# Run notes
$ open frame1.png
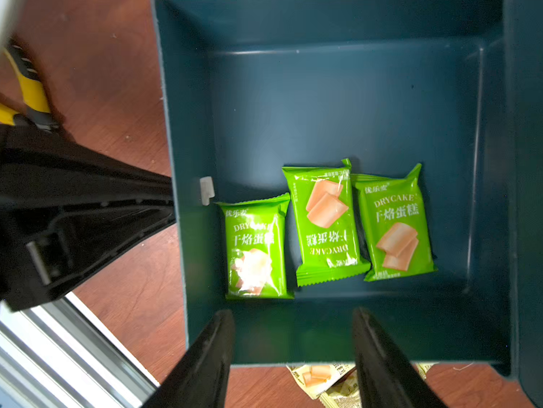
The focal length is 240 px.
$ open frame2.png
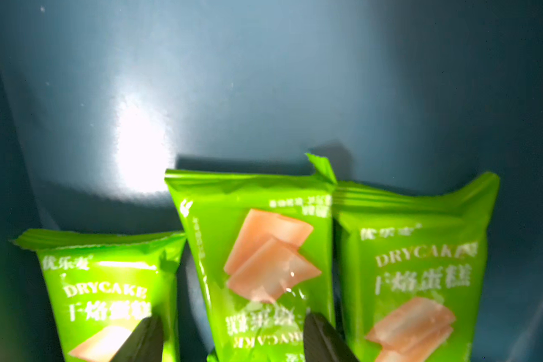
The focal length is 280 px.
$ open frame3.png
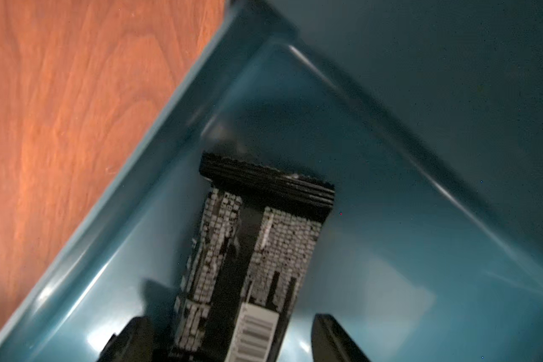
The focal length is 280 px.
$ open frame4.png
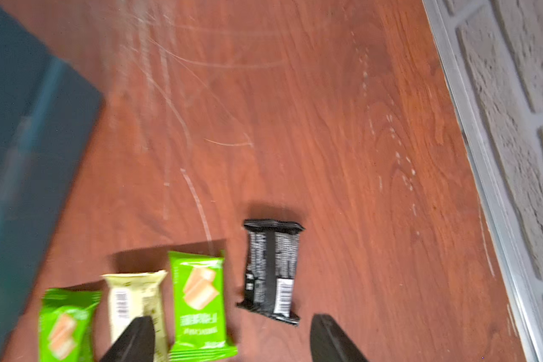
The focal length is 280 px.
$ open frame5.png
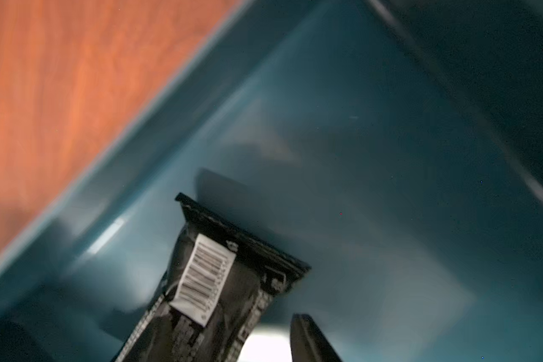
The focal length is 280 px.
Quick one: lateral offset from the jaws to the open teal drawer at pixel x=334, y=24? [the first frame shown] For the open teal drawer at pixel x=334, y=24: 2 cm right.
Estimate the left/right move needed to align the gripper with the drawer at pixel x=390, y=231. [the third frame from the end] Probably 7 cm right.
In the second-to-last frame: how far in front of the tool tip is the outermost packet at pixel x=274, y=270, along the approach About 11 cm along the axis.
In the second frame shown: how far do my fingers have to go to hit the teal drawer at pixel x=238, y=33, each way The move is 0 cm left, 8 cm up and 3 cm forward.
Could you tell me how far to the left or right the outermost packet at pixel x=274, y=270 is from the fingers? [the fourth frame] Something like 3 cm right.
